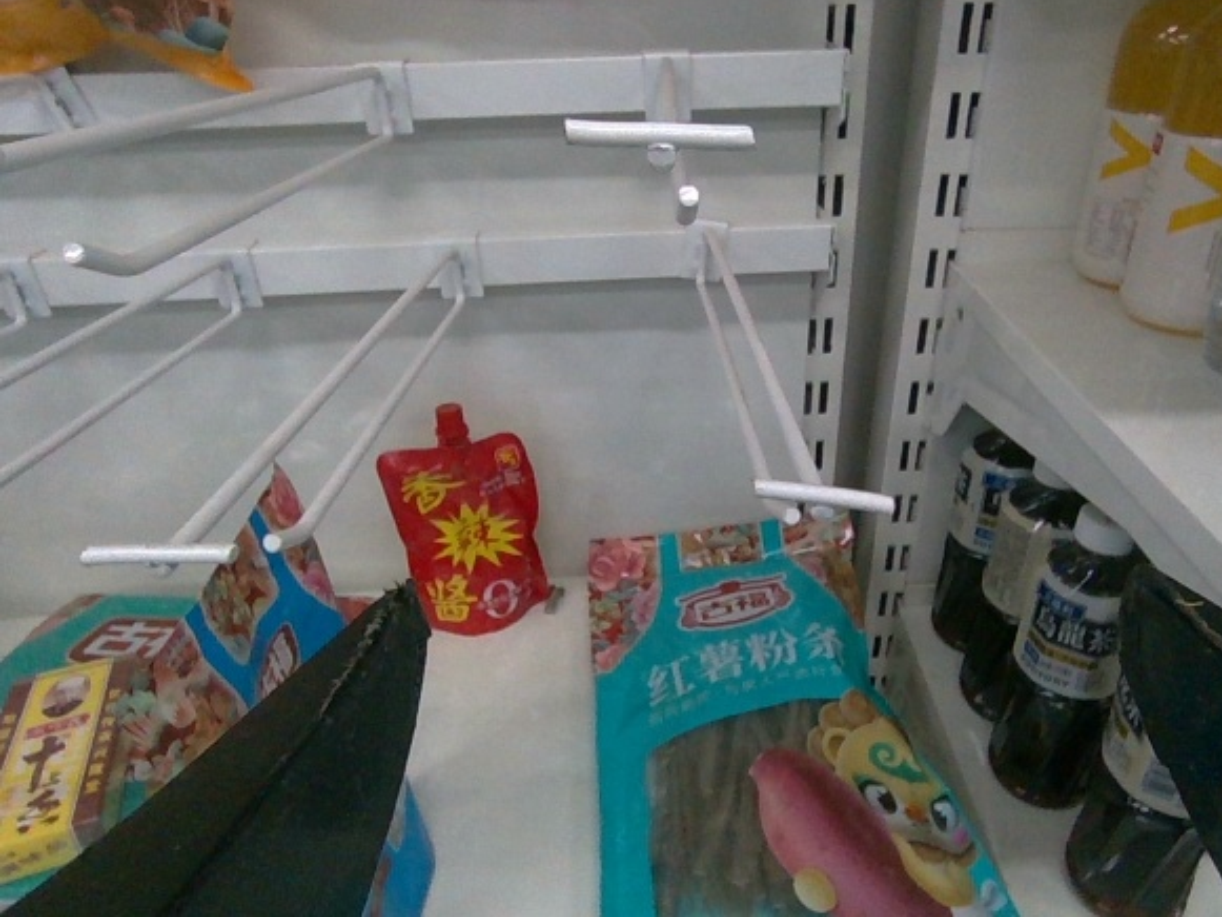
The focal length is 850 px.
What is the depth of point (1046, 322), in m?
0.463
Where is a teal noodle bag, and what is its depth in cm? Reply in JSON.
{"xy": [764, 785], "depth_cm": 42.9}
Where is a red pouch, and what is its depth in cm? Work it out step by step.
Location: (459, 495)
Endpoints: (401, 539), (537, 495)
Apparent size = sqrt((537 - 401)**2 + (539 - 495)**2) = 143 px
Real size ~ 9.3 cm
Depth = focal length * real size / apparent size = 850 * 9.3 / 143 = 55.3 cm
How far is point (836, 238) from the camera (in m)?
0.552
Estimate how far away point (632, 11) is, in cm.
45.7
